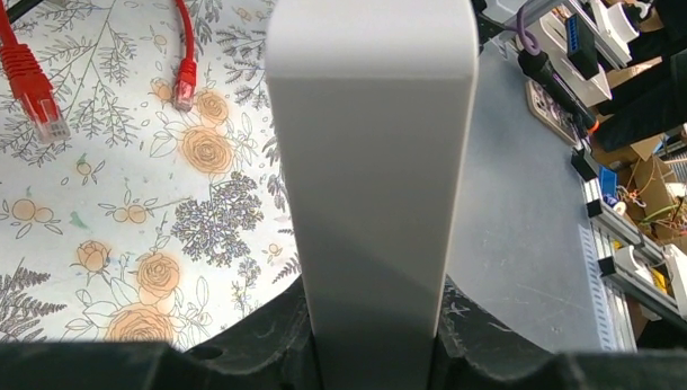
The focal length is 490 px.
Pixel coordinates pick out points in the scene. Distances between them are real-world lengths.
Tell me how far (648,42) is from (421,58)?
1.715 meters

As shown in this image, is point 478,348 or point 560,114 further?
point 560,114

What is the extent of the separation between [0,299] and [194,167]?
0.145 m

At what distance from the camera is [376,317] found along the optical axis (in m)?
0.090

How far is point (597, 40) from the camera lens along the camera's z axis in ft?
4.130

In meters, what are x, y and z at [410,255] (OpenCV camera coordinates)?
(0.011, 0.010, 0.078)

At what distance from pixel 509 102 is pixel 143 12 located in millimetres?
575

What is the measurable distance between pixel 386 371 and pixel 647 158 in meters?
3.589

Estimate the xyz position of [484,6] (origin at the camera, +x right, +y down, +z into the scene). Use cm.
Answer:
(13.2, -17.5, 44.2)

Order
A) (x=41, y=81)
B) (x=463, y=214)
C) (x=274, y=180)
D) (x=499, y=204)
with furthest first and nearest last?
(x=499, y=204), (x=463, y=214), (x=274, y=180), (x=41, y=81)

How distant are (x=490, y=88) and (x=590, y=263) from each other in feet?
1.050

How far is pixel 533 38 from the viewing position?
856 millimetres

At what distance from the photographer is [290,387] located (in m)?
0.069

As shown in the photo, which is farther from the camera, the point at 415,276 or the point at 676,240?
the point at 676,240

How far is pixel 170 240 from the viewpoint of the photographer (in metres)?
0.336

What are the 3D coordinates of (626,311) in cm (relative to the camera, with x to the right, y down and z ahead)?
(46.3, 19.1, 74.8)

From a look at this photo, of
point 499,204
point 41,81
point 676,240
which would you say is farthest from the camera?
point 676,240

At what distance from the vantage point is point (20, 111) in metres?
0.312

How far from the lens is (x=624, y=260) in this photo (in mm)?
781

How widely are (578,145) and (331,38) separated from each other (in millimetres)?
947

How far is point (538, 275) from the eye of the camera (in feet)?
2.041

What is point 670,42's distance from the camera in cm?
136.2

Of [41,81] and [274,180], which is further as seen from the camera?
[274,180]
